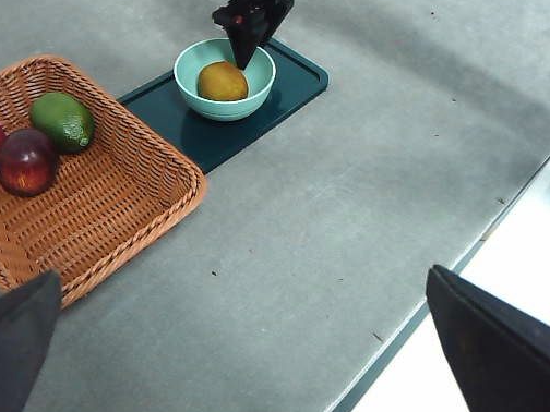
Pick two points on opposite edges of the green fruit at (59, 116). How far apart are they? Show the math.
True size: about 7.4 cm
Endpoints: (39, 98), (88, 144)
Size in pixels = sqrt((88 - 39)^2 + (144 - 98)^2) = 67 px
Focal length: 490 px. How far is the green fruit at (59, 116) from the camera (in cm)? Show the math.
Depth = focal length * true size / size in pixels = 490 * 7.4 / 67 = 54.1 cm
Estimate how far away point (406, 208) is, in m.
0.532
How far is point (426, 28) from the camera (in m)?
0.750
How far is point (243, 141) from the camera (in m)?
0.591
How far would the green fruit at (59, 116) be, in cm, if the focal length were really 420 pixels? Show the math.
Depth = focal length * true size / size in pixels = 420 * 7.4 / 67 = 46.4 cm
